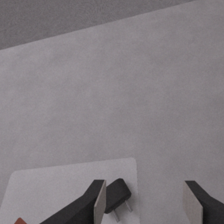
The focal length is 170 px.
With depth held fixed, what translation aligns the gripper with the plug, in inches? -> Left: 1.2 in, then down: 1.6 in
Is the gripper going to be short of the plug even after moving 2 in in the direction it points? Answer yes or no. -> Yes
